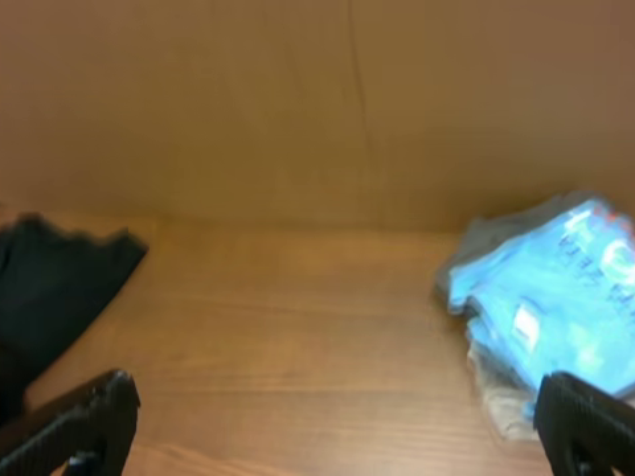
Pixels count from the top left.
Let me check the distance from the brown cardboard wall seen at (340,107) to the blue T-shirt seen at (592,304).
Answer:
Looks like 35 centimeters.
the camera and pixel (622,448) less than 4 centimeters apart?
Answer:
no
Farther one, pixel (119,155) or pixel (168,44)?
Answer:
Pixel (119,155), I'd say.
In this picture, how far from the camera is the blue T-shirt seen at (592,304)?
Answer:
Close to 44 centimeters.
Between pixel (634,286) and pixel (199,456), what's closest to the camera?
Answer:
Pixel (634,286) is closer to the camera.
